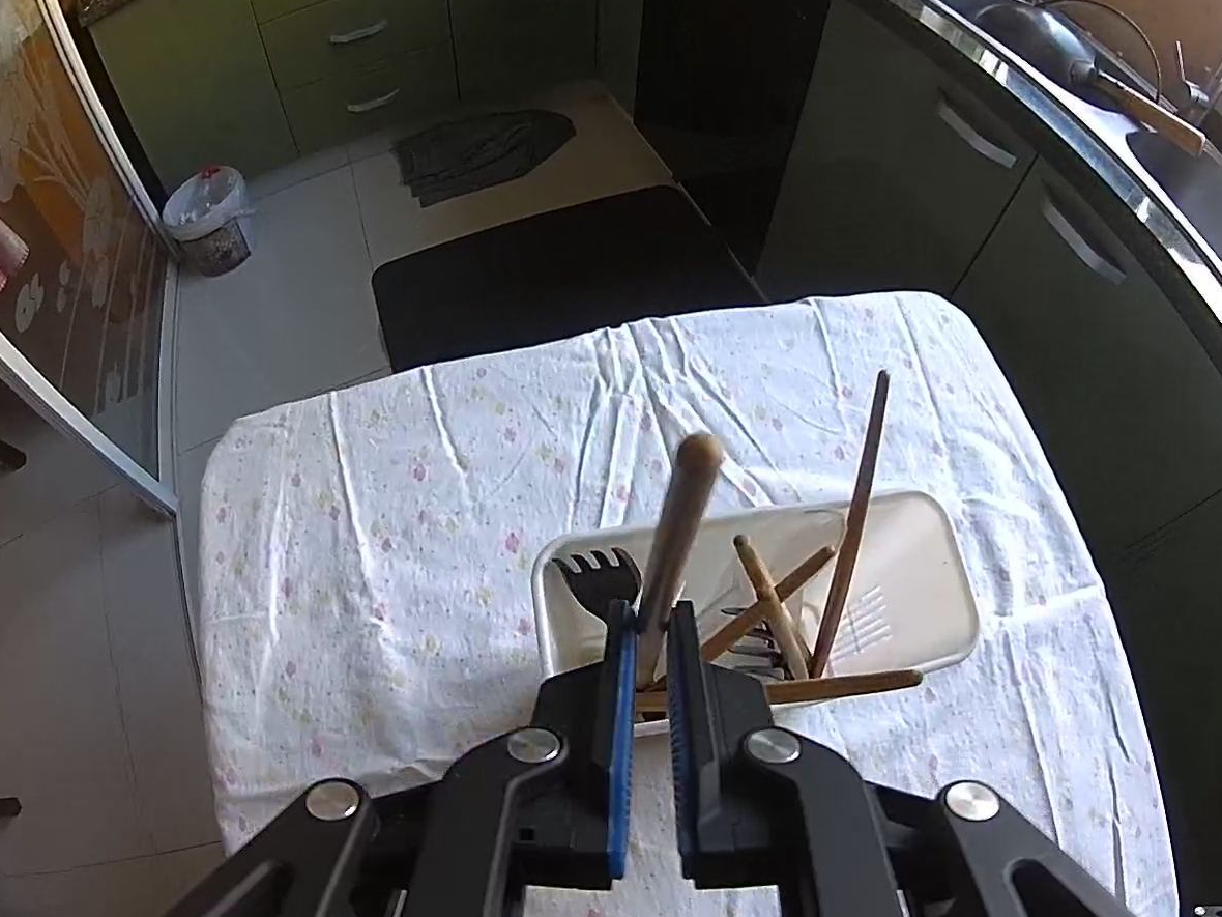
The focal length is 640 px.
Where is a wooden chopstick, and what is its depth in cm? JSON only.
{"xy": [758, 575], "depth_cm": 18.0}
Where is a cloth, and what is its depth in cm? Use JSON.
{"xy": [454, 159], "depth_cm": 153.0}
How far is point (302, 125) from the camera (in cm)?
133.9
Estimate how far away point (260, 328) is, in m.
1.276
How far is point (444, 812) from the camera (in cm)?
6.5
